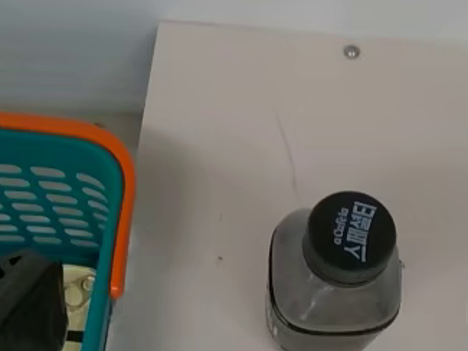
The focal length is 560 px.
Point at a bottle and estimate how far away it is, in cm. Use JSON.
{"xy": [333, 258], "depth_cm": 23.0}
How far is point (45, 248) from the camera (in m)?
0.523
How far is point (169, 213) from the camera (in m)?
0.416
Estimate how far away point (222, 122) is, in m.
0.455
